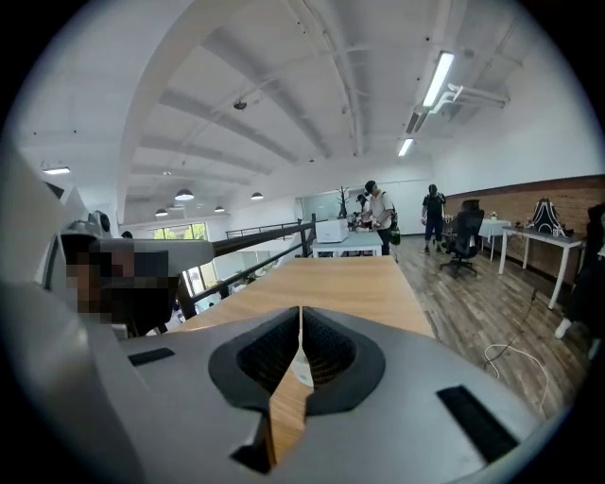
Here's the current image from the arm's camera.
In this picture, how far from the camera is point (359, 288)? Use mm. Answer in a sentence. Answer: Point (359, 288) sits 572 mm from the camera.
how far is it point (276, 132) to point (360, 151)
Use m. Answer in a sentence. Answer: A straight line from point (276, 132) to point (360, 151) would be 2.828 m long.
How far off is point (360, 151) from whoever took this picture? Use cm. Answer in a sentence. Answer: The z-distance from the camera to point (360, 151) is 423.5 cm.
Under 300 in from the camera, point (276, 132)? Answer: Yes
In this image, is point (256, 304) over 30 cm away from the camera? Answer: Yes
